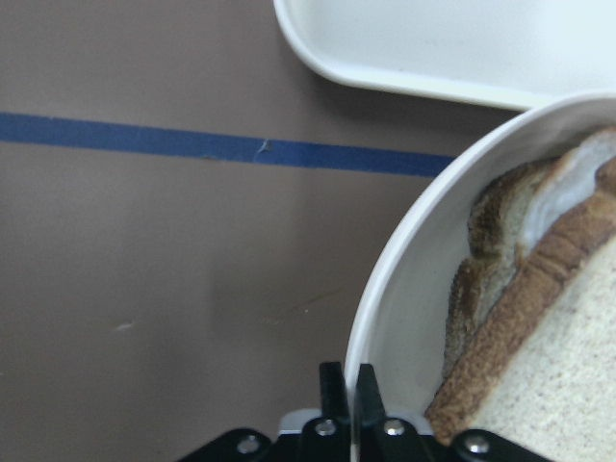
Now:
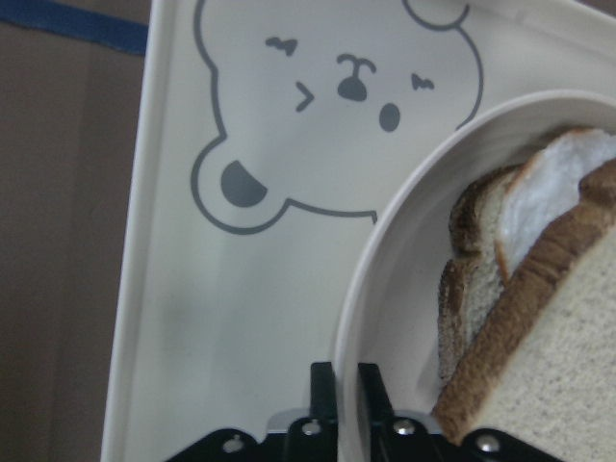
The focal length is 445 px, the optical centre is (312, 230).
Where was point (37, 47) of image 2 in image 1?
out of view
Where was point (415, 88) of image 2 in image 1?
out of view
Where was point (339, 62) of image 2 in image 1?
out of view
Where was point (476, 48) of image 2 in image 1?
out of view
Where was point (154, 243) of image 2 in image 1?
out of view
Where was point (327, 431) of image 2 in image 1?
on the gripper
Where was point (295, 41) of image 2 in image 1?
out of view
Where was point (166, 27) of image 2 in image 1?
out of view
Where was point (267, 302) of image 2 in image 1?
out of view
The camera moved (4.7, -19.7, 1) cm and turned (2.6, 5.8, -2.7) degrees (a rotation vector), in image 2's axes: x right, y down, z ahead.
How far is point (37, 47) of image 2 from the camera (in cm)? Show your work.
Same point in image 1: out of view, so can't triangulate
Estimated depth: about 13.1 cm
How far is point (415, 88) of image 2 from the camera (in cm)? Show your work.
Same point in image 1: out of view, so can't triangulate
Estimated depth: about 17.4 cm
